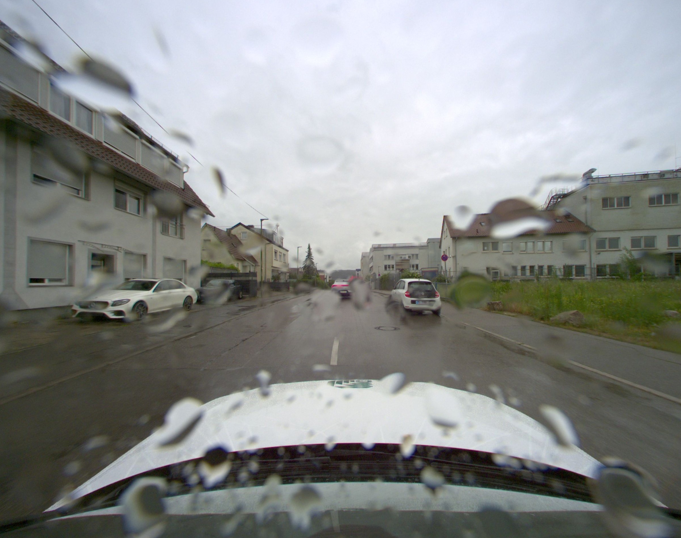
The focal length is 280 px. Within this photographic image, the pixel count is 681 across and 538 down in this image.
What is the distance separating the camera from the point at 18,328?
7.85 m

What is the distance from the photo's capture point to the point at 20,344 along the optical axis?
6129 millimetres

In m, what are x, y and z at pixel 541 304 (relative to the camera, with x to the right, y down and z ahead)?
(7.24, 1.27, 9.80)

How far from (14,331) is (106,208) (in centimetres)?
632

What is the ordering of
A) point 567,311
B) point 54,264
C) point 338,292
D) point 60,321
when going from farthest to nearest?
point 338,292, point 54,264, point 60,321, point 567,311

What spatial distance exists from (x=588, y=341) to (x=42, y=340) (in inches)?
496

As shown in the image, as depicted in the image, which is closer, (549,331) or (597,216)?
(549,331)

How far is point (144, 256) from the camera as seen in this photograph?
14.3 meters

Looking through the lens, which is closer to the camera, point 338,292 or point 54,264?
point 54,264

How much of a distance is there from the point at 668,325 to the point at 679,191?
134 feet

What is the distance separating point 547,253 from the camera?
34.0 meters

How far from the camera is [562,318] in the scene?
8426 millimetres

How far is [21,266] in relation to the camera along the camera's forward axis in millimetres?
8876

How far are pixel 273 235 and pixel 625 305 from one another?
37.6 meters

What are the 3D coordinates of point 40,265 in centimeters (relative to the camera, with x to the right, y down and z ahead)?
(-1013, -10, 951)

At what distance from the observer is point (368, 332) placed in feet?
24.9

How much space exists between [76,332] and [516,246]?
40.4 m

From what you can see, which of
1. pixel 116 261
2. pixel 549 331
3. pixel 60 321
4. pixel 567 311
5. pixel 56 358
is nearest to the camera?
pixel 56 358

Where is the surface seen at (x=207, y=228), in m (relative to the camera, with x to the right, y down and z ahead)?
(-14.82, -4.40, 31.06)

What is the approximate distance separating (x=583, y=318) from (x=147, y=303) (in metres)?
14.4

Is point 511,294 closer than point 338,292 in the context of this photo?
Yes

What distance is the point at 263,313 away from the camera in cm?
1225

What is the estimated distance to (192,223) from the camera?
1868 centimetres
